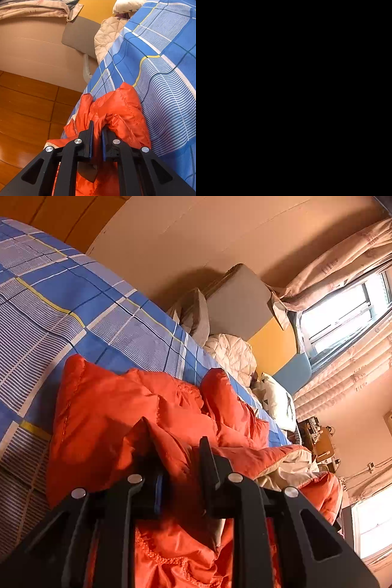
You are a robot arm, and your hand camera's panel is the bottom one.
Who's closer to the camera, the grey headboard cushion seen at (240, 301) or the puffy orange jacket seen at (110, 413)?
Pretty sure it's the puffy orange jacket.
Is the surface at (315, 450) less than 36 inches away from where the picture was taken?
No.
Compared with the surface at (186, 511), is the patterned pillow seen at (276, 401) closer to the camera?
No.
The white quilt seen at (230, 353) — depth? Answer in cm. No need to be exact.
94 centimeters, roughly.
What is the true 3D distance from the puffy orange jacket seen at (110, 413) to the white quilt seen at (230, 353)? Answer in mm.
approx 874 millimeters
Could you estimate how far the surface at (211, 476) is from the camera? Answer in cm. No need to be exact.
I'd estimate 8 centimeters.
